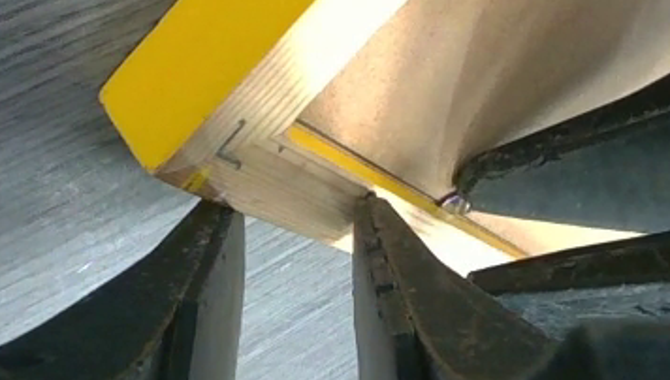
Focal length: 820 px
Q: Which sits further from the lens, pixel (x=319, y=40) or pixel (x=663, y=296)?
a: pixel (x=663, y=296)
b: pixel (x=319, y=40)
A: a: pixel (x=663, y=296)
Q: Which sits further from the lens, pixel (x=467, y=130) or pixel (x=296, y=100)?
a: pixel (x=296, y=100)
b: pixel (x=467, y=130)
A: b: pixel (x=467, y=130)
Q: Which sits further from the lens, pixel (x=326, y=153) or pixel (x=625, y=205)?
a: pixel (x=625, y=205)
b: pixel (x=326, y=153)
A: a: pixel (x=625, y=205)
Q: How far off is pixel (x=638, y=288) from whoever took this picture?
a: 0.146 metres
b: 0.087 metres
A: a: 0.146 metres
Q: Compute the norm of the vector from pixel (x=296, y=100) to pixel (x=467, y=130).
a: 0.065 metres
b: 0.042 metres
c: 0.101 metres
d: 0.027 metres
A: a: 0.065 metres
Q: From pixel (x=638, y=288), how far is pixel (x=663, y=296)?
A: 0.005 metres
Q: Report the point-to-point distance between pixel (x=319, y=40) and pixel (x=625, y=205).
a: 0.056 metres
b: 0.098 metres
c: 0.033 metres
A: b: 0.098 metres
